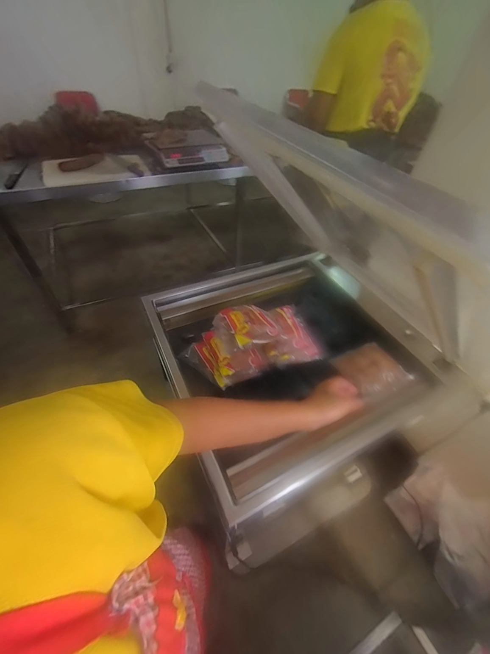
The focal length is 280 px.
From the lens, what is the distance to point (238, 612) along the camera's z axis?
1.036m

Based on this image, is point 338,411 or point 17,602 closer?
point 17,602

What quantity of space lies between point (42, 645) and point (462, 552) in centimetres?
125.6

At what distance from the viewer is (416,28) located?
120.4cm

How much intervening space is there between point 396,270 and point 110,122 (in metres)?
1.771

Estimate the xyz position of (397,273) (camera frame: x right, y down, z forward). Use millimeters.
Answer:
(460, -161, 836)

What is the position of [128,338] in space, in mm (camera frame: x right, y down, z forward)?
(-753, 75, 1785)

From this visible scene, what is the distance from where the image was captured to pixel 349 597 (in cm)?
100.4

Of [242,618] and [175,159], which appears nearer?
[242,618]

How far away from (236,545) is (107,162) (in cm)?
170.1

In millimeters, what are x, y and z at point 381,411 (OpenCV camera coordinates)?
(295, 182, 598)

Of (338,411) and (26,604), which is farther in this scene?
(338,411)

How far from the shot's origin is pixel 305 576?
3.502 feet

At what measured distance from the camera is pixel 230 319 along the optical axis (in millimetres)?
631

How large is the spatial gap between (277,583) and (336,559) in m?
0.246

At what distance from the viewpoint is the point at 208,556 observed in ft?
3.488

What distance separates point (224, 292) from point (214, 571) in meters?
1.039

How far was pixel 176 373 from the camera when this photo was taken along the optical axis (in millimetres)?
784

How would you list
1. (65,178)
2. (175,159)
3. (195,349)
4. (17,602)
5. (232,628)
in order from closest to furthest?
1. (17,602)
2. (195,349)
3. (232,628)
4. (65,178)
5. (175,159)

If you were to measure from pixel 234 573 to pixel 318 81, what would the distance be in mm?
2117

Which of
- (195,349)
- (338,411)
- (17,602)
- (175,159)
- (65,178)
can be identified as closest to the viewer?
(17,602)

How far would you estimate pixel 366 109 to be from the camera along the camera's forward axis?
1.279 meters

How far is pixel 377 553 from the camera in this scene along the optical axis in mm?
1063
